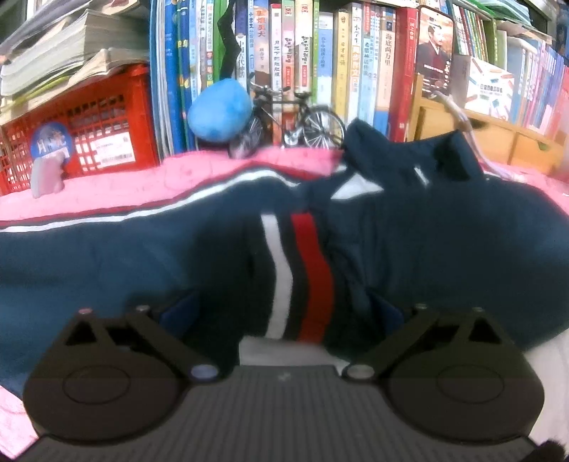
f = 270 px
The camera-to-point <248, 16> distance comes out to ten inches.
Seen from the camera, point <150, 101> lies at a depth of eleven inches.
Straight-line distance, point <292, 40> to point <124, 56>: eight inches.
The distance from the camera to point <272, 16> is ten inches.
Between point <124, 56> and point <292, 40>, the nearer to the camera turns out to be point <124, 56>.
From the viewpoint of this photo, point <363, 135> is ten inches away.
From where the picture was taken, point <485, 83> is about eleven inches away.
